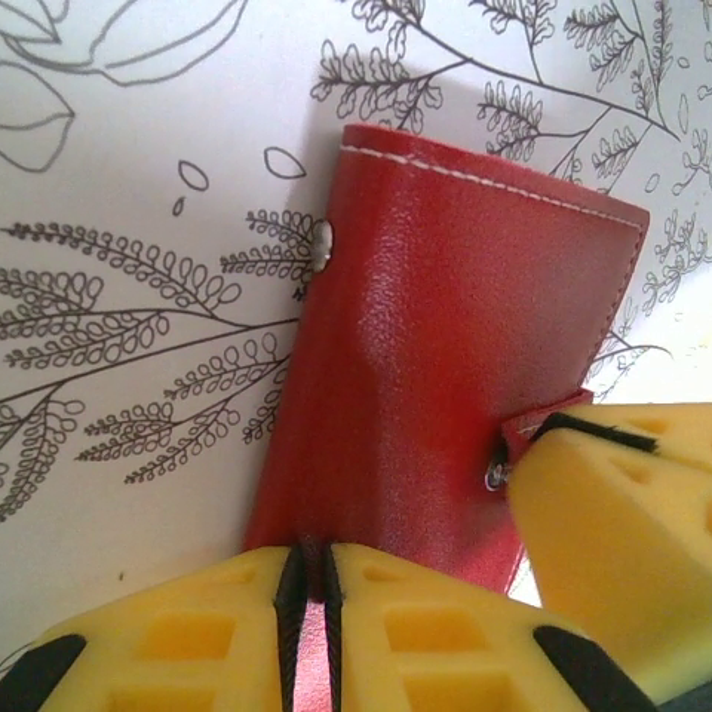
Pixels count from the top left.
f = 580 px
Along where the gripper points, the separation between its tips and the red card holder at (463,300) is 13 mm.
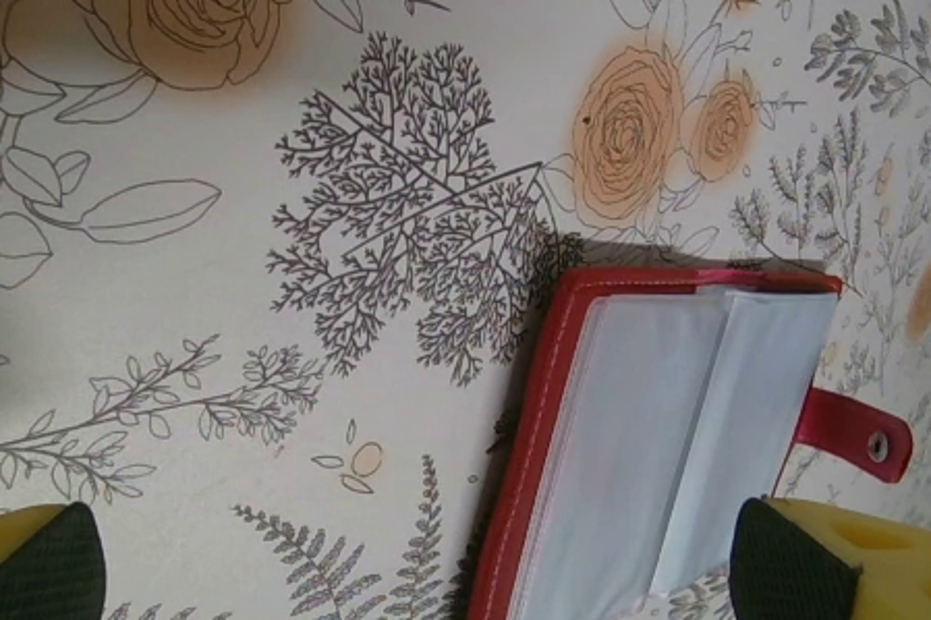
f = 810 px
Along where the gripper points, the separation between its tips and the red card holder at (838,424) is 149 mm.
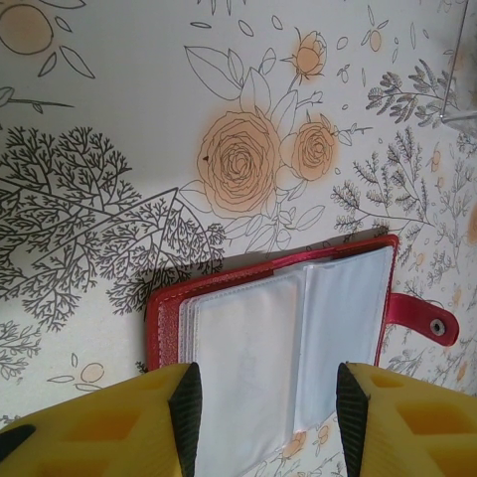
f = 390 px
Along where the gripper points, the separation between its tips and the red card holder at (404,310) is 128 mm.
